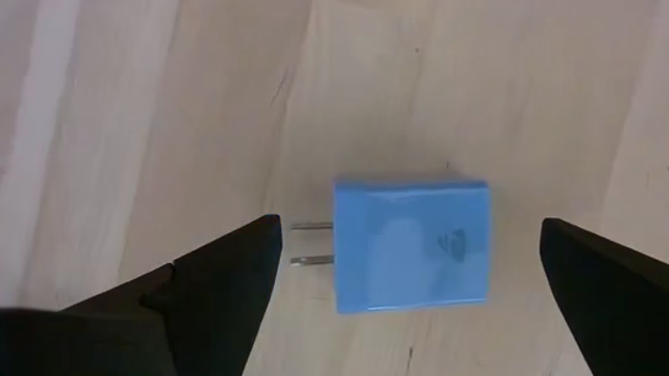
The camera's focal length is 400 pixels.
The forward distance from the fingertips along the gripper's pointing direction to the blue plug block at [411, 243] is 1in.
